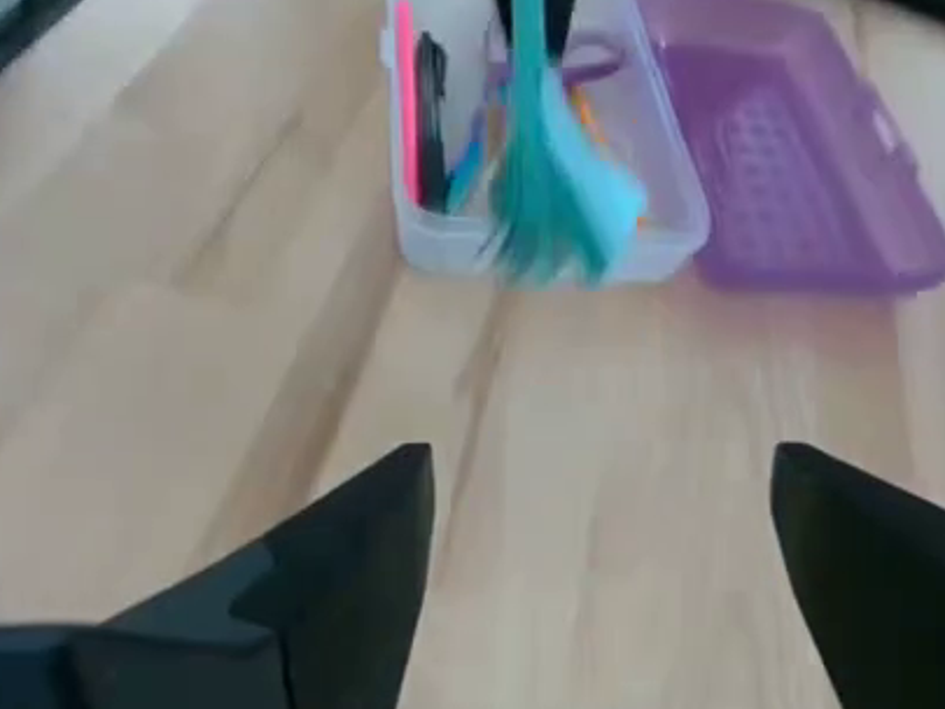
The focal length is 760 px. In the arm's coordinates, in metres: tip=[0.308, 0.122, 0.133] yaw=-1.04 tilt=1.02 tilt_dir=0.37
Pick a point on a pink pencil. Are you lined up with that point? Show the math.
Pink pencil: pixel (402, 8)
Where the gripper would land if lowered vertically: (444, 684)
Gap right in the image ≈ -0.047 m
Gap up in the image ≈ 0.315 m
Image right, in the arm's axes = (cos(yaw), sin(yaw)) = (cos(-1.04), sin(-1.04)) = (0.506, -0.862)
Image up, in the arm's axes = (-sin(yaw), cos(yaw)) = (0.862, 0.506)
Move = gap right × image right + gap up × image up = -0.047 × (0.506, -0.862) + 0.315 × (0.862, 0.506) = (0.248, 0.200) m
New position = tip + move = (0.308, 0.122) + (0.248, 0.200) = (0.556, 0.322) m
Length of the move = √(0.248² + 0.200²) = 0.319 m
Lined up (within 0.02 m)? 0.319 ≥ 0.02, so no
